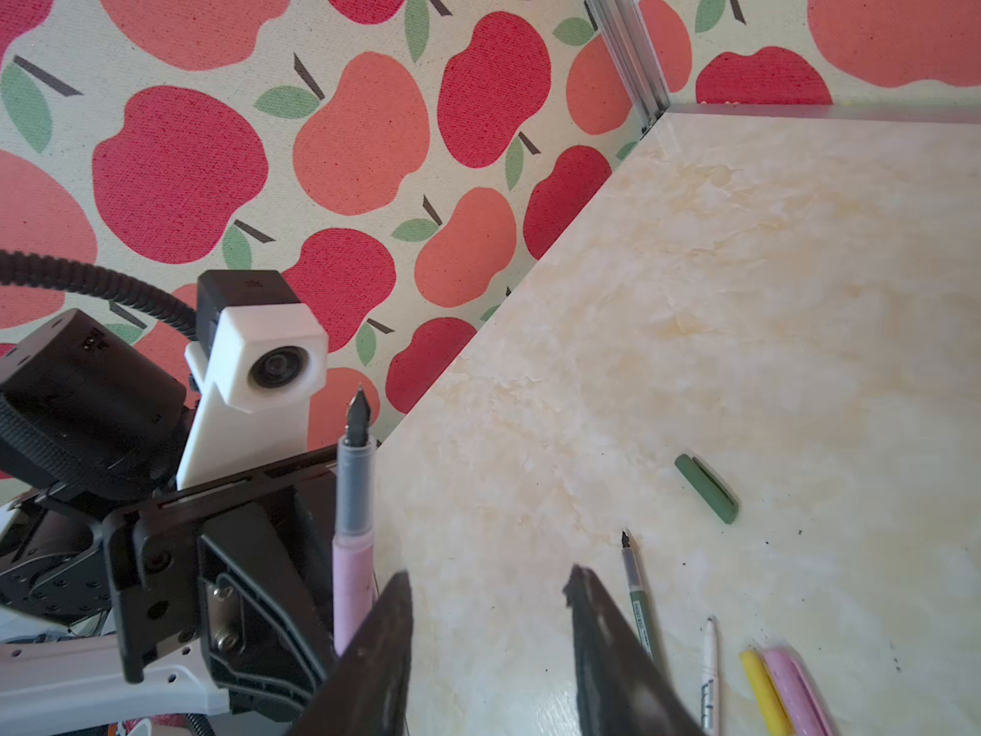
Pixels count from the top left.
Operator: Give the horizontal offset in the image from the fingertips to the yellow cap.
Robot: Right 16.7 centimetres
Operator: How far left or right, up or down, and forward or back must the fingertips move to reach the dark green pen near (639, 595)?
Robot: Right 11.7 centimetres, then down 21.2 centimetres, then forward 14.4 centimetres
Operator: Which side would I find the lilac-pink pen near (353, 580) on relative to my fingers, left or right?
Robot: Left
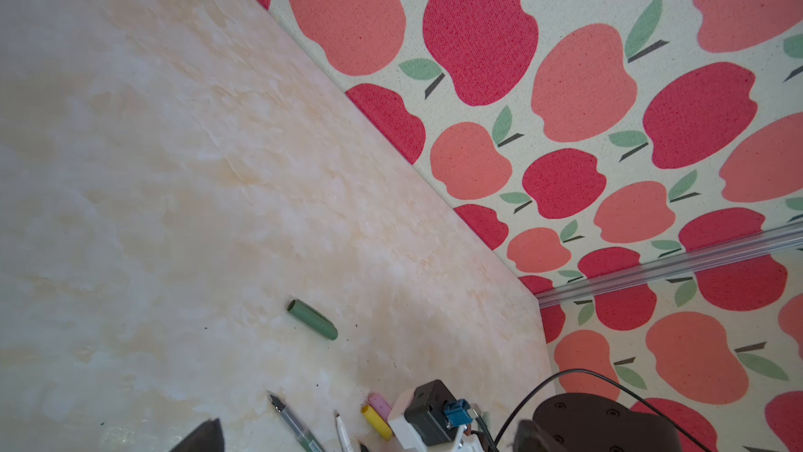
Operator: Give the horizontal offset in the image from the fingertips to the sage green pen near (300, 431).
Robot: Left 5.4 centimetres
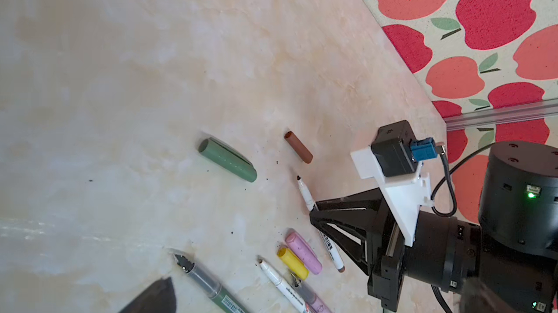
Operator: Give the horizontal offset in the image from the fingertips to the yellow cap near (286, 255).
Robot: Left 2.7 centimetres
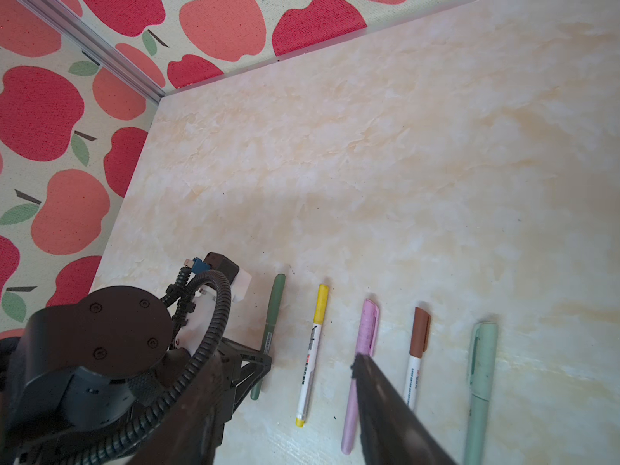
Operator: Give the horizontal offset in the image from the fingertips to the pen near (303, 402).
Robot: Right 1.9 centimetres
